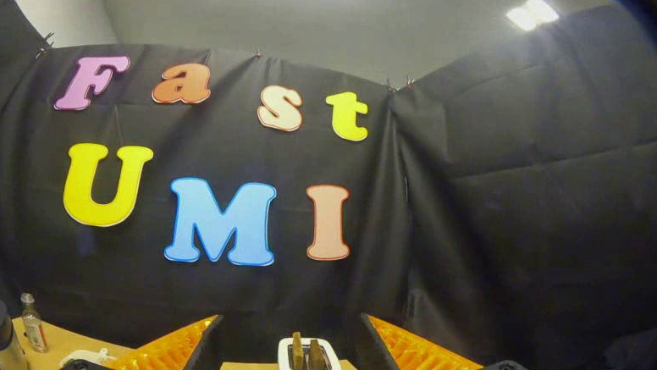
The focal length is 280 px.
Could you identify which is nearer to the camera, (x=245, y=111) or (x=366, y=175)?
(x=245, y=111)

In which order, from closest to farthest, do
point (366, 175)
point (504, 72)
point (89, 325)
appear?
point (89, 325) → point (504, 72) → point (366, 175)

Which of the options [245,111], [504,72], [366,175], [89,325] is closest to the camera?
[89,325]

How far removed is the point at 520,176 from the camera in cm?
66.8

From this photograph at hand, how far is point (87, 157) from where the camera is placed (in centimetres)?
66.3

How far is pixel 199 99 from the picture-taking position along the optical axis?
93.6 cm

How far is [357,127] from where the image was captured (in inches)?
48.32

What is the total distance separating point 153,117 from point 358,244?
0.964m

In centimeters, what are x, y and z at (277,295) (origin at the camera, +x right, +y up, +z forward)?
(-16.9, -42.8, 85.2)

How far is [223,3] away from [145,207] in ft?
6.956

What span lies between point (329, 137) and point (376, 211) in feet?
1.304

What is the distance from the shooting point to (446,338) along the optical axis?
0.702m

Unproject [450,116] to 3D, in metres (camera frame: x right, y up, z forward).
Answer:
(0.492, 0.314, 0.980)

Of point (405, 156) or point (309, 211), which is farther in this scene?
point (405, 156)

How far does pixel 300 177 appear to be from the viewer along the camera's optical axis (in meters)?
1.020

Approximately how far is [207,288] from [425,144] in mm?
1020

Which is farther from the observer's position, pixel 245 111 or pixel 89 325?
pixel 245 111

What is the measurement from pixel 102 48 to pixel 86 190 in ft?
2.756

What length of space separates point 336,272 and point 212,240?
470 mm

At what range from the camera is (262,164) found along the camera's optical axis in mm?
973

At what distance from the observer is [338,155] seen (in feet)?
3.688

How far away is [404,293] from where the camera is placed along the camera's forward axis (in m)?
0.938

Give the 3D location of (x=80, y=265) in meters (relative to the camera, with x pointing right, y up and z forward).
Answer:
(-0.794, -0.281, 0.568)
